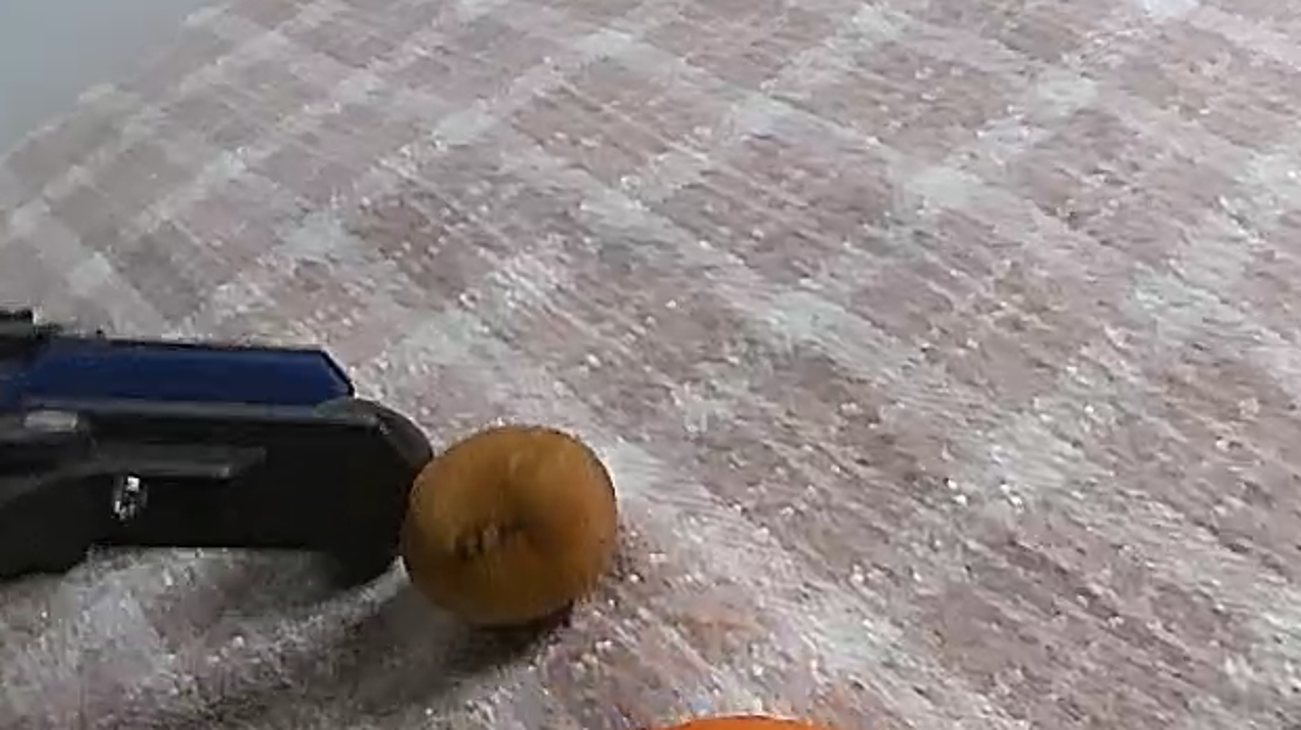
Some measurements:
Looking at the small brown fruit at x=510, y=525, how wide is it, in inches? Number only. 1.1
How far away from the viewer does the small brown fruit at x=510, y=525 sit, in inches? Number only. 6.7
